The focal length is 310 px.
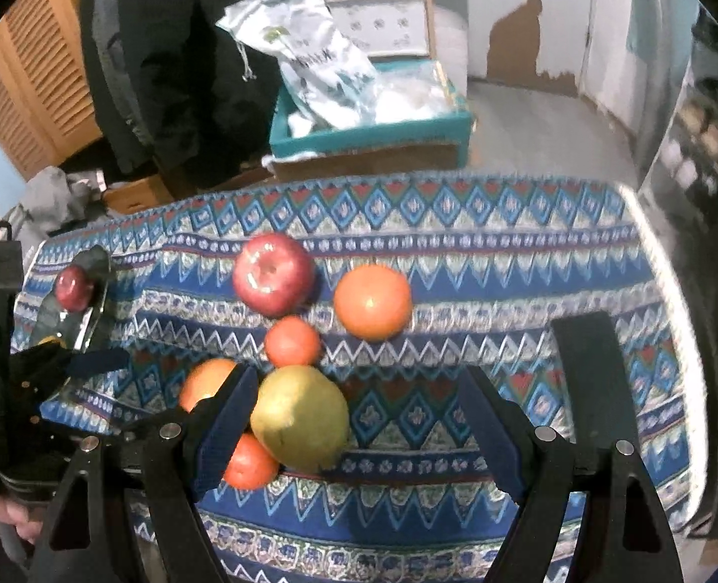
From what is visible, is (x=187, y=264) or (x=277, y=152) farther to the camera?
(x=277, y=152)

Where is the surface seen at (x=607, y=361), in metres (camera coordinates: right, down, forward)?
(0.216, 0.061, 0.199)

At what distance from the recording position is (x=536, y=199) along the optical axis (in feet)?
0.946

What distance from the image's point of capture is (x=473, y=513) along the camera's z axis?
0.167m

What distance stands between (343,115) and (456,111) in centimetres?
20.1

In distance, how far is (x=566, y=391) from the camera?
0.654 feet

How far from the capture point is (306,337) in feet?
0.751

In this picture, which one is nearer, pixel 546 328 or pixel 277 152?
pixel 546 328

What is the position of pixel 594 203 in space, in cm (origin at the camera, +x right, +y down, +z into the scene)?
(27.1, -10.0, 26.7)

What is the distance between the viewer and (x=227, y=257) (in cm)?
31.7

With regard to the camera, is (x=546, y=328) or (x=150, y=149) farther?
(x=150, y=149)

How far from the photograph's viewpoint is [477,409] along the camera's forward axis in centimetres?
9.2

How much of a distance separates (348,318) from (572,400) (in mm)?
196

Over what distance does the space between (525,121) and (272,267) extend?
1.301 metres

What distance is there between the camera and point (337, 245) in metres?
0.310

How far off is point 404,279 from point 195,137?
59.4 cm

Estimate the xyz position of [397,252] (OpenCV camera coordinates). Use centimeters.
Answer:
(3.8, -3.8, 29.8)

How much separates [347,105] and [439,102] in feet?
0.542

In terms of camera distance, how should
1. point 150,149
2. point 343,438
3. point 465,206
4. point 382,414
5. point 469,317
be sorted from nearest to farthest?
1. point 343,438
2. point 382,414
3. point 469,317
4. point 465,206
5. point 150,149

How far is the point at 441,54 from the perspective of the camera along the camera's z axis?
2.555 feet

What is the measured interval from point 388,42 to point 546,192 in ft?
1.777

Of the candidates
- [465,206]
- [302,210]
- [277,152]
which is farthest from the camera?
[277,152]

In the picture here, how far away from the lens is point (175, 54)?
1.217 ft
